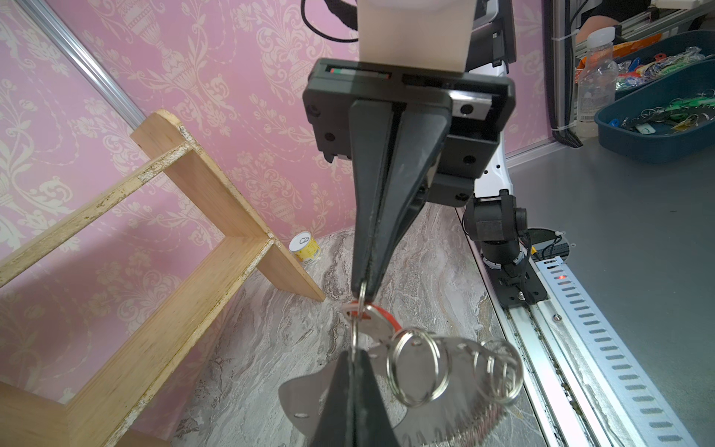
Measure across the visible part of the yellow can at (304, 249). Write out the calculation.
True size: about 9.1 cm
Opposite edges: (296, 236), (313, 261)
Size in pixels = sqrt((313 - 296)^2 + (261 - 236)^2) = 30 px
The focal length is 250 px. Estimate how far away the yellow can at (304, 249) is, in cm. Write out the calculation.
Distance = focal length * true size / size in pixels = 250 * 9.1 / 30 = 75.8 cm
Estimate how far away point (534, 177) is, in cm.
58.6
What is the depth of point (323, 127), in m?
0.139
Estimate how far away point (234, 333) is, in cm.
69.3
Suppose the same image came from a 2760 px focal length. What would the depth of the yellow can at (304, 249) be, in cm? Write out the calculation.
Distance = focal length * true size / size in pixels = 2760 * 9.1 / 30 = 837.2 cm
